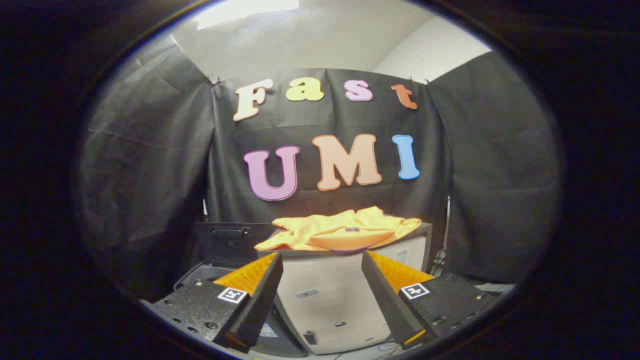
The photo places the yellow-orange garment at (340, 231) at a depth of 0.283 m.
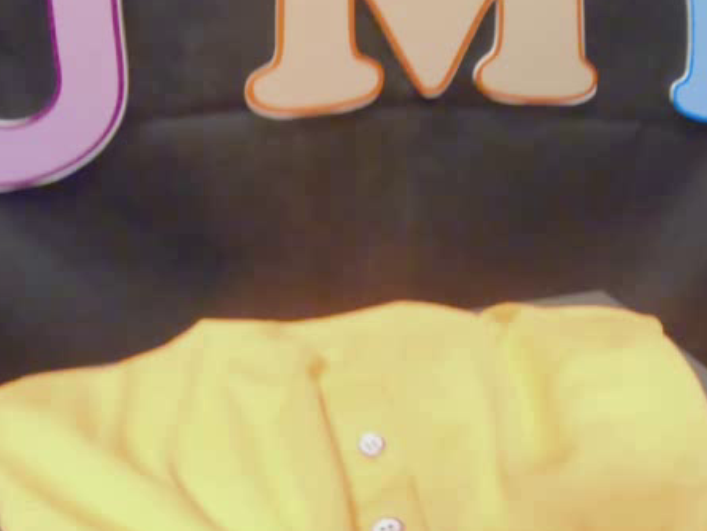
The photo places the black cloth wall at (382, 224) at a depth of 0.516 m.
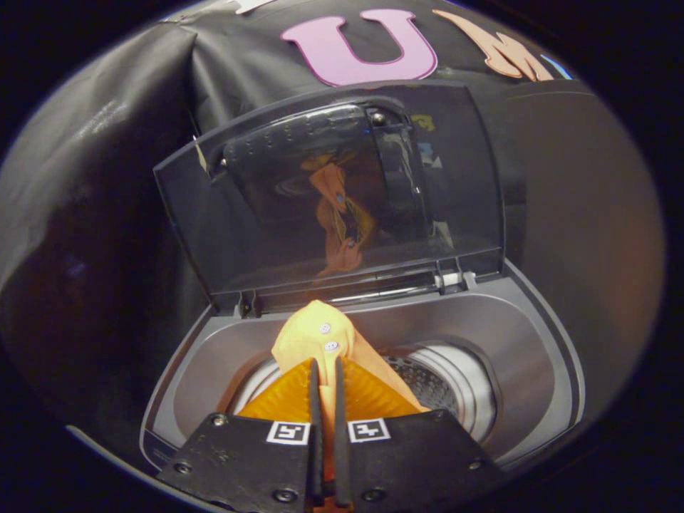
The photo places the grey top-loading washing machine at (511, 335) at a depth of 0.150 m.
